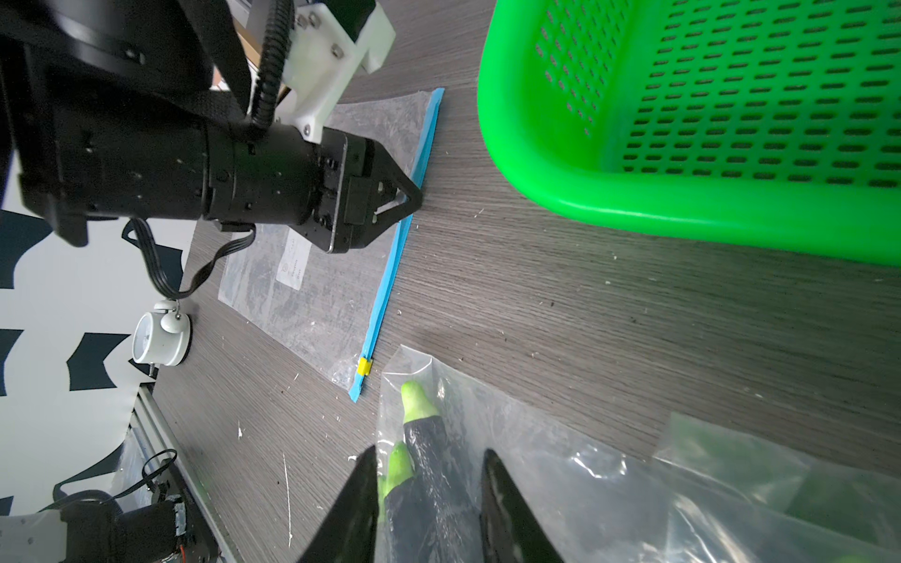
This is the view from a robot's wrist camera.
the filled bags at 537,463 lateral offset from jaws (inches):
right 2.4
the filled bags at 537,463 offset from the fingertips along pointing direction (inches):
2.4
